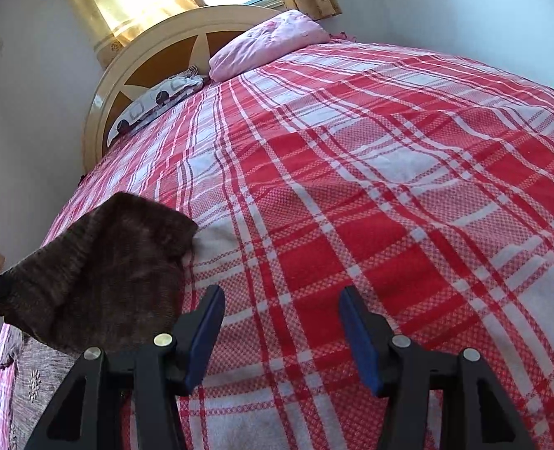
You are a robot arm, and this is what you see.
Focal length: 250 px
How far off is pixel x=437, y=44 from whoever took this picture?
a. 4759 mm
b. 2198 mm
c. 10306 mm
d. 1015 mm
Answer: d. 1015 mm
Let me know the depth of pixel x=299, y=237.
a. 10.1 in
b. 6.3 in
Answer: b. 6.3 in
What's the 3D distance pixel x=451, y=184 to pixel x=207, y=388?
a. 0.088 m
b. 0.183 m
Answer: b. 0.183 m
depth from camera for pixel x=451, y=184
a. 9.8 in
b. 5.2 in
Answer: b. 5.2 in
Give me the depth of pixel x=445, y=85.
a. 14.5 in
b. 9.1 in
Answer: b. 9.1 in
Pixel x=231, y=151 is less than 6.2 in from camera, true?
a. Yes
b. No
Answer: b. No
